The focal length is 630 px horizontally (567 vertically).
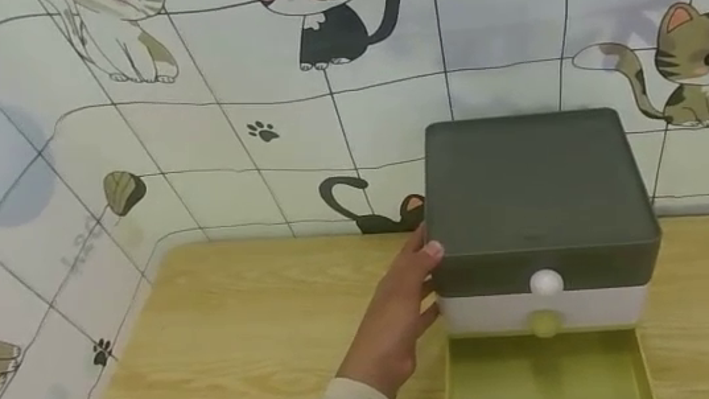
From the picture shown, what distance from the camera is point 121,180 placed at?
2.541 feet

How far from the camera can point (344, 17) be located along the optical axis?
587mm

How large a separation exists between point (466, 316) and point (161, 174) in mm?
417

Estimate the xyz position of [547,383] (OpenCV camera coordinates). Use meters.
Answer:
(0.201, 0.213, 0.634)

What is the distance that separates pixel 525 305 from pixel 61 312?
467 mm

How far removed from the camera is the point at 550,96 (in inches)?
25.69

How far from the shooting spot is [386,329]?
50.3cm

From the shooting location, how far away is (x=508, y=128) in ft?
2.092

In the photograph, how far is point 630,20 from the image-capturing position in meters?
0.575

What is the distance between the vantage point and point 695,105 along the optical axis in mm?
644

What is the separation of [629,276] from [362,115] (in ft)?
1.064

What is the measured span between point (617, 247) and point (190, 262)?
56.8cm

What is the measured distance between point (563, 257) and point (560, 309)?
0.080 meters

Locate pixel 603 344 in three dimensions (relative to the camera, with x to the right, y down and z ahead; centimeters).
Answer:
(25.9, 16.7, 62.5)

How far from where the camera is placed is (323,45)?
1.986 feet

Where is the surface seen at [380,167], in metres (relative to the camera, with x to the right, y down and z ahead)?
(0.032, -0.041, 0.730)

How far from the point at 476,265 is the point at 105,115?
0.441m

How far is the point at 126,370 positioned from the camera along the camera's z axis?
30.24 inches
